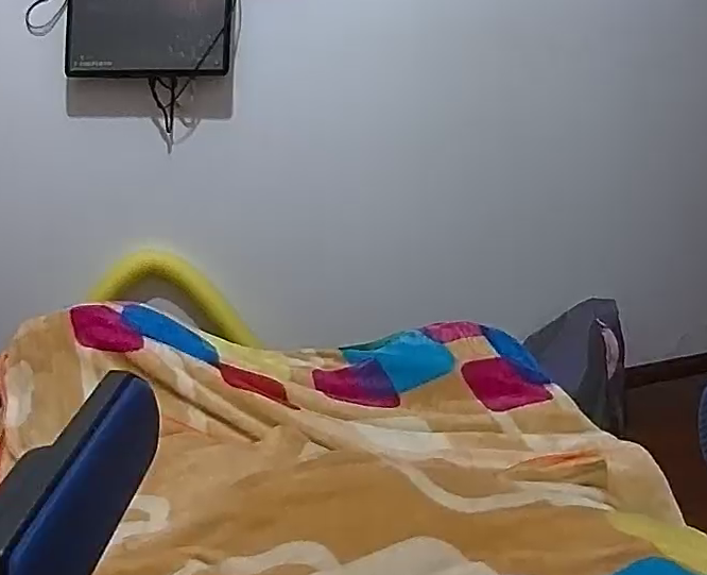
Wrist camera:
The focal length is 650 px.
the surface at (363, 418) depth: 90 cm.
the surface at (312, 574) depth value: 49 cm.
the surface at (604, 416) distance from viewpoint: 157 cm.
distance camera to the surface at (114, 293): 155 cm.
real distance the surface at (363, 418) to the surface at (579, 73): 123 cm.
